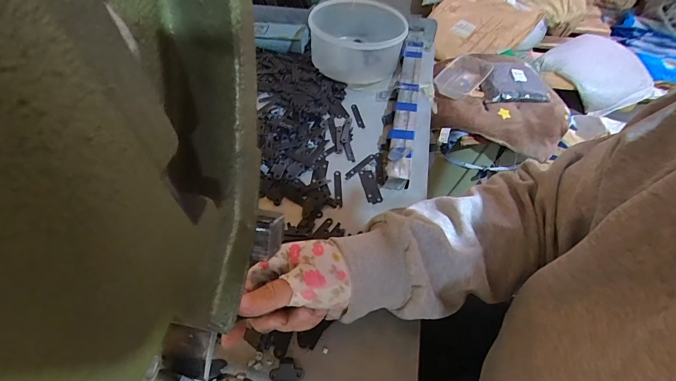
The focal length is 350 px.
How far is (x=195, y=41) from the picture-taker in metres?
0.129

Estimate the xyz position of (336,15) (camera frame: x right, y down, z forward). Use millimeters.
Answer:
(-2, -307, 611)

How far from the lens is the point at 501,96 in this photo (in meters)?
0.963

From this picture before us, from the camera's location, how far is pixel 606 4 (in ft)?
7.000

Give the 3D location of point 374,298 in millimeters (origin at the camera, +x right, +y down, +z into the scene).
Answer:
(31, 90, 289)

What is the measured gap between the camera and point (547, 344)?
10.23 inches

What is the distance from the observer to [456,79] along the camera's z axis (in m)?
1.008

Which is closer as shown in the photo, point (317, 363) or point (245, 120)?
point (245, 120)

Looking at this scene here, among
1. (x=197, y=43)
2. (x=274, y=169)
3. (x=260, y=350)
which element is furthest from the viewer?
(x=274, y=169)

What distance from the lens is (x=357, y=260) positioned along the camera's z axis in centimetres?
27.4

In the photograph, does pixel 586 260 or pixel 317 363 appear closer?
pixel 586 260

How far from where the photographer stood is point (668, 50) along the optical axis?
1855 mm

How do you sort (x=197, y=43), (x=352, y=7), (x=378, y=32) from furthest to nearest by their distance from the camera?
(x=378, y=32), (x=352, y=7), (x=197, y=43)

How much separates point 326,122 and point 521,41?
1689 millimetres

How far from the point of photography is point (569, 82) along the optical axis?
1.665m

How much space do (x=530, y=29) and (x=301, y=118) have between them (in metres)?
1.755

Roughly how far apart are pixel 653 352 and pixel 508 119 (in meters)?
0.834

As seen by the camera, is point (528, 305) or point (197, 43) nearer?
point (197, 43)

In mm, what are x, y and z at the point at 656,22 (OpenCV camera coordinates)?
(1804, -950, 1965)

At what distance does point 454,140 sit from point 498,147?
132 millimetres

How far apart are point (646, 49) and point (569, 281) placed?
2.331 m

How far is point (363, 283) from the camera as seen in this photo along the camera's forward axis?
277mm

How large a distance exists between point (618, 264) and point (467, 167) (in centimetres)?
84.0
